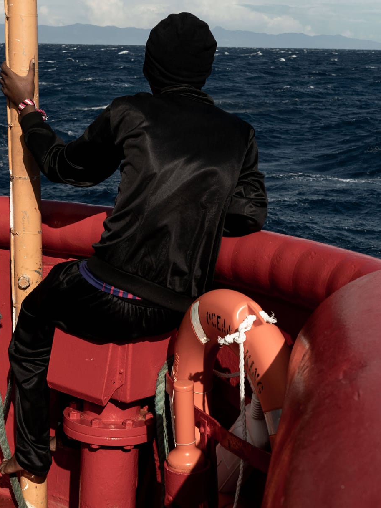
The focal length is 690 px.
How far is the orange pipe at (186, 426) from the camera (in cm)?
223.6
